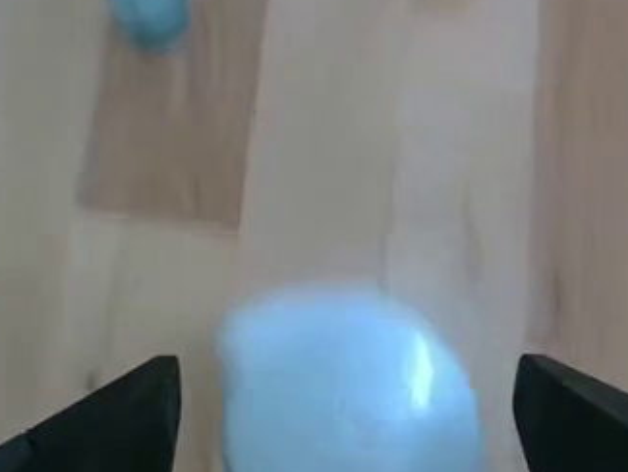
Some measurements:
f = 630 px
> In this picture, the pale blue bottle at (157,18) is left of the gripper or right?
left
> How far is the pale blue bottle at (157,18) beyond where the jaws currently end, along the gripper axis in centimeters? Digits only.
10.1
> For the pale blue bottle at (157,18), give the up-or-down offset from the gripper's boresight in the wrist image. Answer in centimeters. Digits only. Positive means up.
6.3
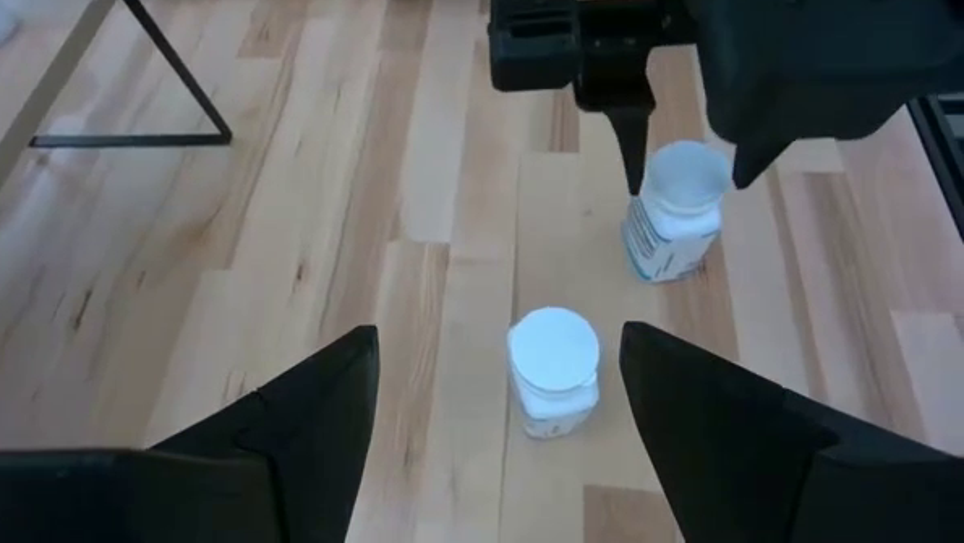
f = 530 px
> In this picture, the white bottle at (551,341) is left of the gripper or right?
right
> How far is the small bottle at (674,218) beyond where the jaws currently end, along the gripper axis in centimeters? Digits only.
17.5
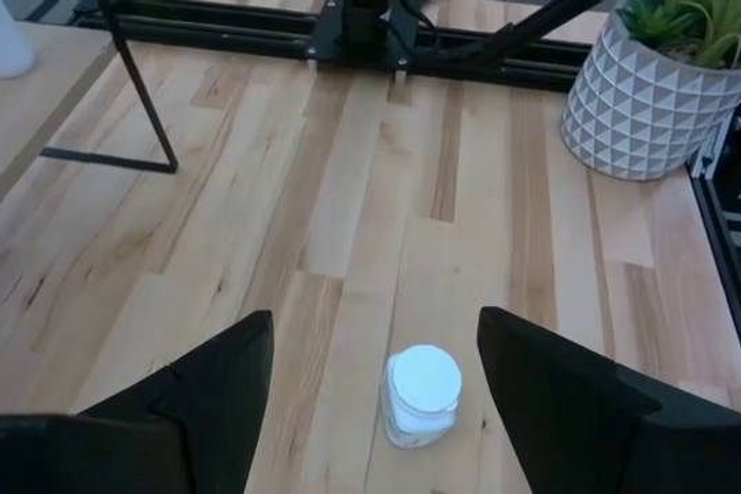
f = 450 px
> In this picture, the potted plant is left of the gripper or right?
right
> How far is the potted plant beyond where the jaws currently end, along the gripper axis in centimeters? Digits only.
28.4
